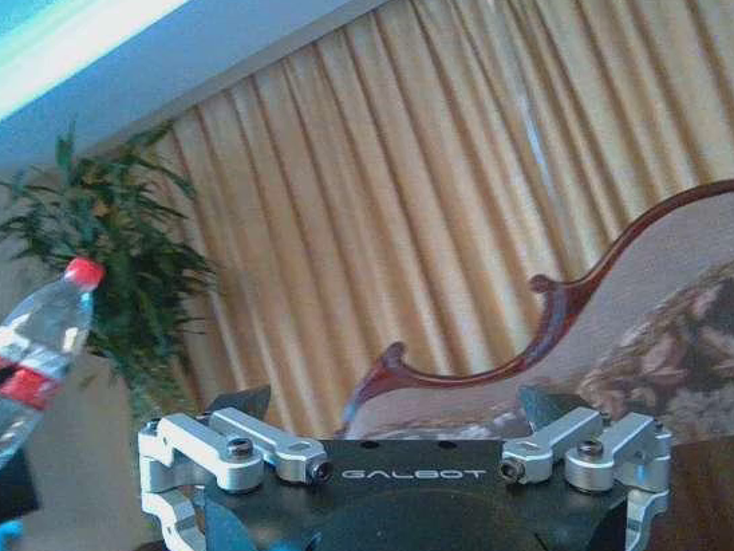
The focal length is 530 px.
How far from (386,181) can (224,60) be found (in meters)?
0.911

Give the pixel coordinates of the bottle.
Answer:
(16,365)

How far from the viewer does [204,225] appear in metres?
2.783

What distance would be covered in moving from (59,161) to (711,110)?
253.3cm

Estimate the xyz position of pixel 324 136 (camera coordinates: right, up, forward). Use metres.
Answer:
(-0.203, 0.673, 2.531)

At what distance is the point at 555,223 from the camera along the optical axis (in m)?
2.179

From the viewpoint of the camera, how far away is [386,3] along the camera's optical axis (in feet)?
7.862

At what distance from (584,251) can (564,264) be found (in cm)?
9.5

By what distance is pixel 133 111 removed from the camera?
2.520 meters

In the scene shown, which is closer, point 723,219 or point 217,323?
point 723,219

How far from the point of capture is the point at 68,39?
198.2cm

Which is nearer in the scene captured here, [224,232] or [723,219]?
[723,219]

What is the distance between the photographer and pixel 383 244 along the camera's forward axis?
8.061 feet

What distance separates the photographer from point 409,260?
7.928 feet

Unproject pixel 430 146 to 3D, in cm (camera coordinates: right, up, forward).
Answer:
(28.6, 57.9, 235.8)

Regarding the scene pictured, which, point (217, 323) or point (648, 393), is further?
point (217, 323)

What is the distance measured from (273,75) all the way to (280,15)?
1.587 ft

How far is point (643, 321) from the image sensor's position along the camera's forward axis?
1.455m
